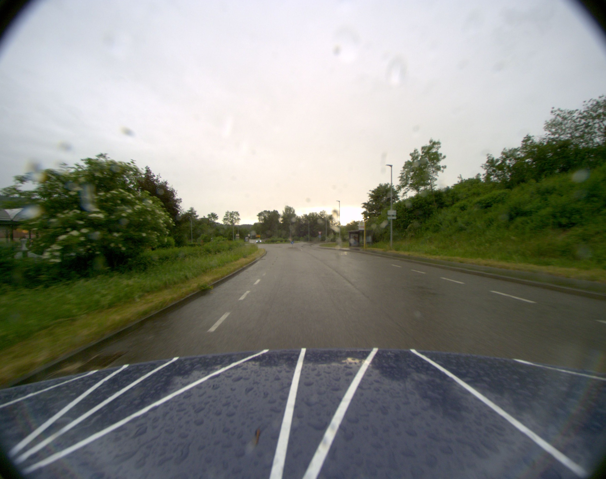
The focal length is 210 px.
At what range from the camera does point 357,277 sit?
8683 mm

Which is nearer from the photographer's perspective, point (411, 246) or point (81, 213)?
point (81, 213)

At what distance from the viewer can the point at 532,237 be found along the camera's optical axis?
33.5ft

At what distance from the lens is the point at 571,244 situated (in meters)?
7.94

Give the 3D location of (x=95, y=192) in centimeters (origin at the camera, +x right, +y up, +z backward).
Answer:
(-681, 161, -693)

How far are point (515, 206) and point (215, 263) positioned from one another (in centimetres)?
1719

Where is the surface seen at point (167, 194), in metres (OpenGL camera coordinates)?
(-11.02, 3.82, -17.11)

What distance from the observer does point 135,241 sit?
6.76m

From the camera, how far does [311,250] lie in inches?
1137

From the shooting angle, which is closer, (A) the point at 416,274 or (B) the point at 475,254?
(A) the point at 416,274

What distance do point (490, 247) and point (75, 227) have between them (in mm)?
17128

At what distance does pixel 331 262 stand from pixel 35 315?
12774 millimetres

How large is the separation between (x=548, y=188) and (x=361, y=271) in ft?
40.2

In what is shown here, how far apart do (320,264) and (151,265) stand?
348 inches

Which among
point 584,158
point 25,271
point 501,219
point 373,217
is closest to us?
point 25,271

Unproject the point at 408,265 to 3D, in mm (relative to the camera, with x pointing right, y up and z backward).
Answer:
(5765, -1279, -11736)

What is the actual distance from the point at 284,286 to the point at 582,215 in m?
13.1

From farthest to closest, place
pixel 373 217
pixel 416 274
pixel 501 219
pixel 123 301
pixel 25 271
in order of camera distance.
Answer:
pixel 373 217 → pixel 501 219 → pixel 416 274 → pixel 25 271 → pixel 123 301

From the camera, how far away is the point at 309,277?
8.90 metres

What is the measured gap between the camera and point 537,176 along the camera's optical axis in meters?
18.3

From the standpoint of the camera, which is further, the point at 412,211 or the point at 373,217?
the point at 373,217

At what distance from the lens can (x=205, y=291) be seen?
671 centimetres

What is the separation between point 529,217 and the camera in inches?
459
